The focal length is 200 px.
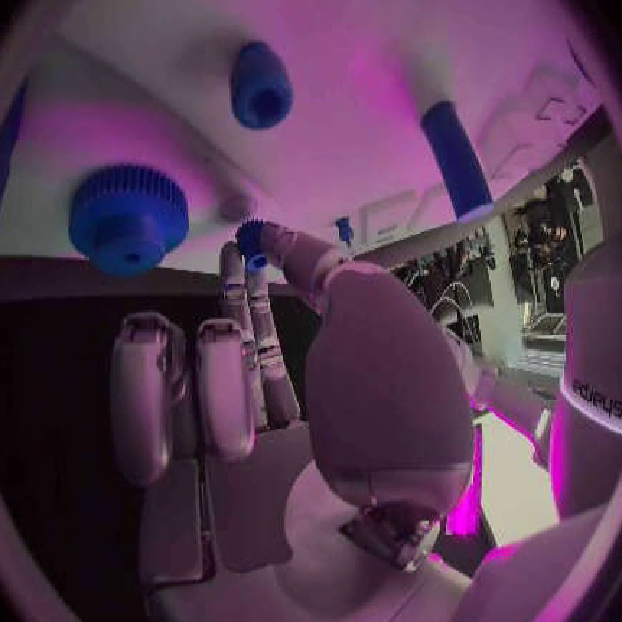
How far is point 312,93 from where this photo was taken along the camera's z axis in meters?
0.047

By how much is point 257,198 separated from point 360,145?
0.199ft

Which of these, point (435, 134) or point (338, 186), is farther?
point (338, 186)

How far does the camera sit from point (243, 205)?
0.105 metres

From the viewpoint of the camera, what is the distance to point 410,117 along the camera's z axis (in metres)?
0.060

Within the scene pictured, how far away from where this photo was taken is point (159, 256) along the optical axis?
7.8cm

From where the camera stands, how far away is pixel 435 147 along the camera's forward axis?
0.058 metres

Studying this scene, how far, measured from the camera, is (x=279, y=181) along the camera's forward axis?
3.67 inches

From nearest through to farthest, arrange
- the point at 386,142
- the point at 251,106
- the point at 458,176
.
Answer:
the point at 251,106
the point at 458,176
the point at 386,142

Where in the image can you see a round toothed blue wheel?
(127, 214)

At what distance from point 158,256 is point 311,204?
0.099 metres

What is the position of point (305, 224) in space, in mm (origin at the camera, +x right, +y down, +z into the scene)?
(-5, -58, 158)

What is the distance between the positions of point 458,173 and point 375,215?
0.111 metres

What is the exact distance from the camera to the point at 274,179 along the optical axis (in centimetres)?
9.1

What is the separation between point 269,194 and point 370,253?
0.287 meters

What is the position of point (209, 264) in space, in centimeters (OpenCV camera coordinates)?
(-9.7, -3.6, 17.1)

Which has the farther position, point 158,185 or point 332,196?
point 332,196

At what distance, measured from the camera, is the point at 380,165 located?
9.6cm
